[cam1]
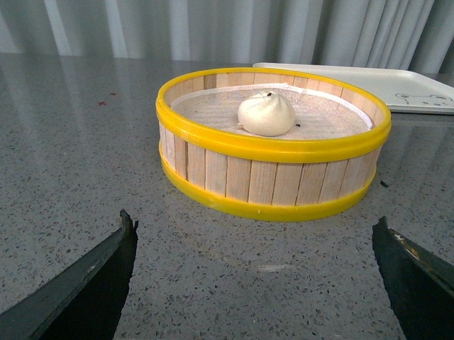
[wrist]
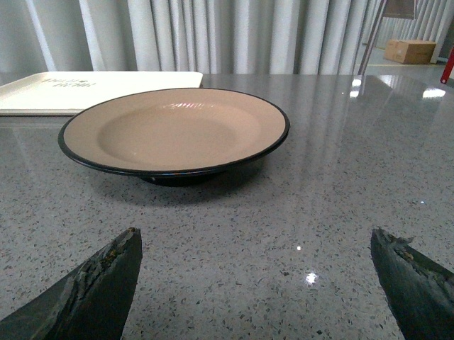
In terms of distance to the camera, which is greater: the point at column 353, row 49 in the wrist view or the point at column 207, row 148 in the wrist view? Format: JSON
{"answer": "point at column 353, row 49 in the wrist view"}
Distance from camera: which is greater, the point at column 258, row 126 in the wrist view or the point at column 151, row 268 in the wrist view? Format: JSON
{"answer": "point at column 258, row 126 in the wrist view"}
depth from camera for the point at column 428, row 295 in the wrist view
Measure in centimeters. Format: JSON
{"answer_cm": 7.5}
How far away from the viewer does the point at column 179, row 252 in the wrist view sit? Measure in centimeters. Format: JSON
{"answer_cm": 19.9}
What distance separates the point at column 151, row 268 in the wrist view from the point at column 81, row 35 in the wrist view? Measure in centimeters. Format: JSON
{"answer_cm": 72.0}
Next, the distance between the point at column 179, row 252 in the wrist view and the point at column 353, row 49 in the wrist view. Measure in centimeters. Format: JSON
{"answer_cm": 69.8}
